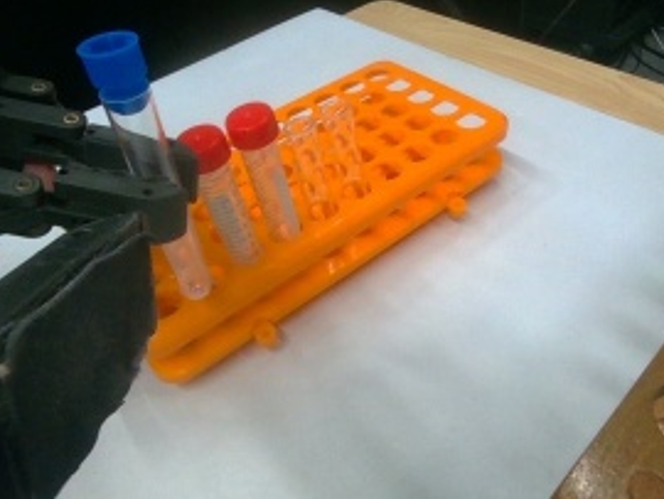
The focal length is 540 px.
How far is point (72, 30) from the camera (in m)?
0.910
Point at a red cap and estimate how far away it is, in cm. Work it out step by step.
Pixel: (254, 129)
Edges: (230, 133), (275, 118)
Span in pixels = √((275 - 230)² + (133 - 118)²) = 47 px
True span ≈ 1.9 cm
Depth = focal length × true span / span in pixels = 540 × 1.9 / 47 = 21.8 cm
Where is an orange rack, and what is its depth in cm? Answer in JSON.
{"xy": [426, 131], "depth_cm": 32.2}
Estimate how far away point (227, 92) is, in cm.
49.0
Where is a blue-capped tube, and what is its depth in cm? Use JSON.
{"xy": [111, 55], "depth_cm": 15.6}
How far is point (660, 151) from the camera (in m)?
0.355
